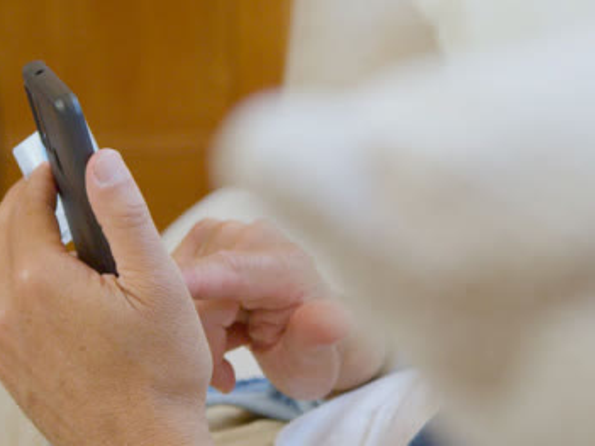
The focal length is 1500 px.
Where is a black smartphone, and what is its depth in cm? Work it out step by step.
Location: (68, 158)
Opposite edges: (39, 61), (100, 272)
Size in the image = √((100 - 39)² + (272 - 61)²) = 220 px
Actual size ≈ 11.5 cm
Distance = focal length · actual size / size in the image = 1500 · 11.5 / 220 = 78.4 cm
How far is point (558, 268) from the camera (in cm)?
43.2
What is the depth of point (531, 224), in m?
0.432
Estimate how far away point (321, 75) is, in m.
0.461
